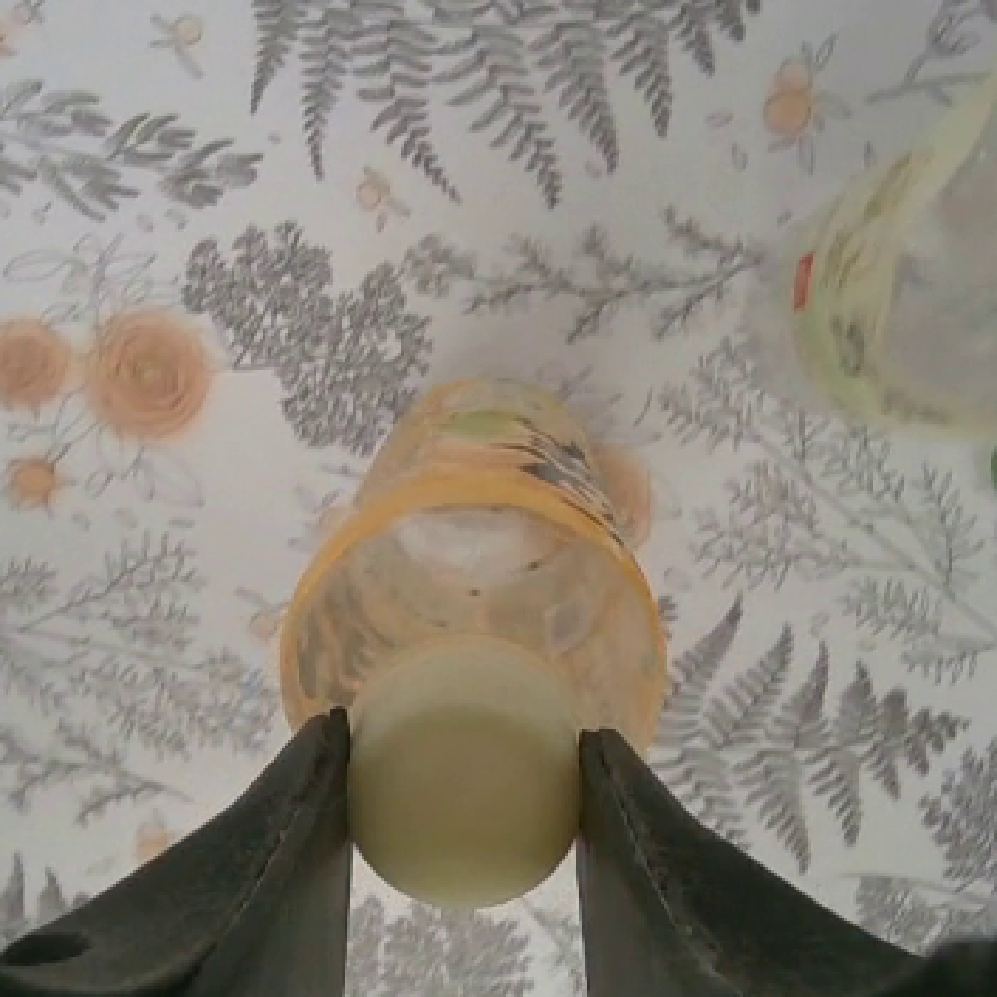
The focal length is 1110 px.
A grasp on the pale round cap at x=461, y=800 requires a jaw opening of about 25mm.
The distance between the lens and the pale round cap at x=461, y=800 is 138mm.
